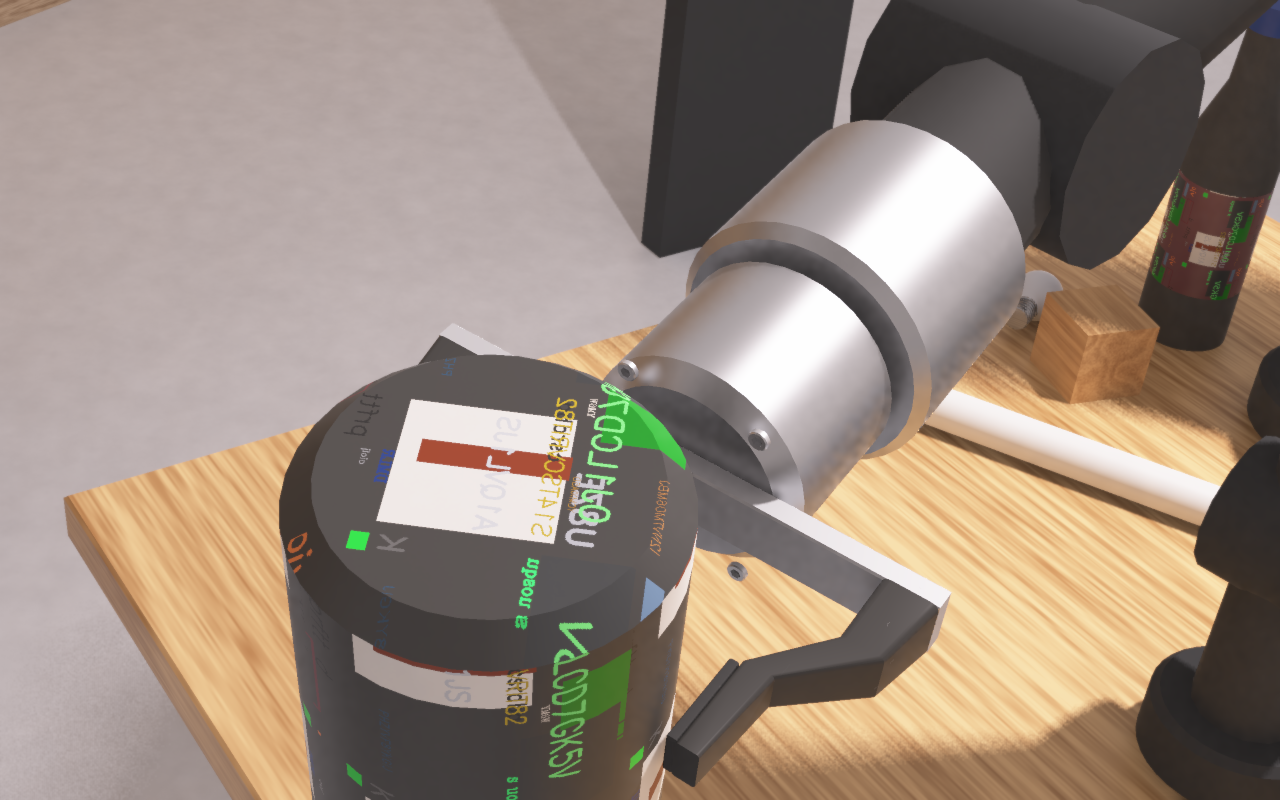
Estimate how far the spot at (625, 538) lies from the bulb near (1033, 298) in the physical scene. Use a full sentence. The distance from the bulb near (1033, 298) to the spot at (625, 538) is 0.897 m.
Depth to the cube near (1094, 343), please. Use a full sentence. In this image, the depth of the cube near (1094, 343) is roughly 1.084 m.
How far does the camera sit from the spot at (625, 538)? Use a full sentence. Along the camera's viewing axis, the spot at (625, 538) is 0.306 m out.
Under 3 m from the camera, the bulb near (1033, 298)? yes
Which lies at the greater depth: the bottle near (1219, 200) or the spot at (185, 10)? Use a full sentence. Looking at the bottle near (1219, 200) and the spot at (185, 10), the one further back is the spot at (185, 10).
